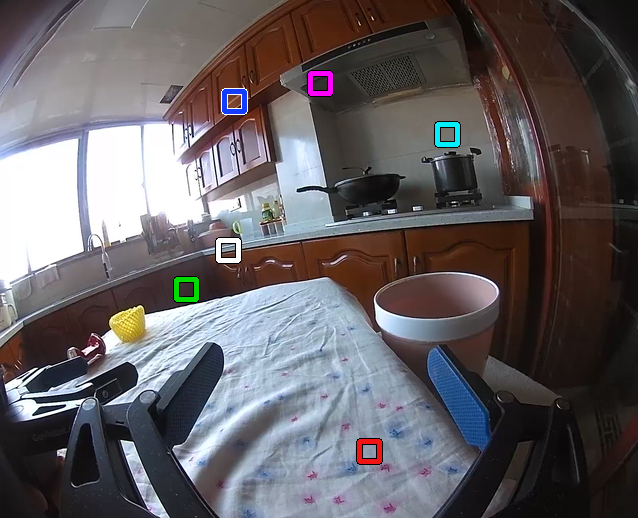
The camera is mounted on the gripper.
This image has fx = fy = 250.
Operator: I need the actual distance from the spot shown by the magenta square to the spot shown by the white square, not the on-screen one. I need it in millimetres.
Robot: 1080 millimetres
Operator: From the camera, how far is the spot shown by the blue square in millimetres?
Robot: 1228 millimetres
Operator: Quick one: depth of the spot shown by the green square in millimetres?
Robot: 1450 millimetres
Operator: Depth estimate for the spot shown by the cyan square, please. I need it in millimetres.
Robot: 1037 millimetres
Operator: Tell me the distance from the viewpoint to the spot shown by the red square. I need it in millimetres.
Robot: 137 millimetres
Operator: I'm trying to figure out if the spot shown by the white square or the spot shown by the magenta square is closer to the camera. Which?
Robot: the spot shown by the magenta square
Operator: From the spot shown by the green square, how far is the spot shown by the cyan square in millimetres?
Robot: 1840 millimetres
